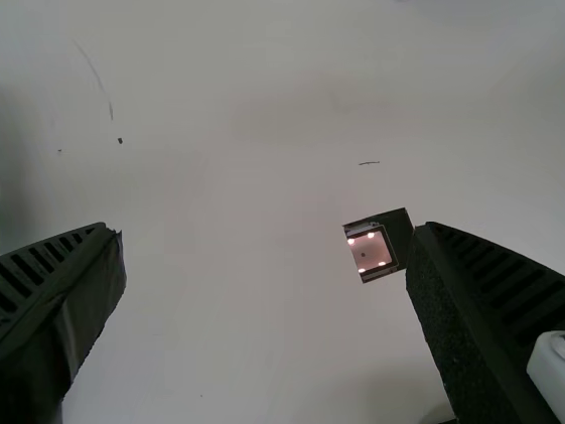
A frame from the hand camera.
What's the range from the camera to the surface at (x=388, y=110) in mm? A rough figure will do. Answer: 437
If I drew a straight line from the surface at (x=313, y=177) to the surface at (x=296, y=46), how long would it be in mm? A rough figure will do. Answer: 162
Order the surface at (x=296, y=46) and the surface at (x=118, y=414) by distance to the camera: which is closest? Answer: surface at (x=118, y=414)
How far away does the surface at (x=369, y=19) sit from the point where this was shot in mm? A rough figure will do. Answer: 468
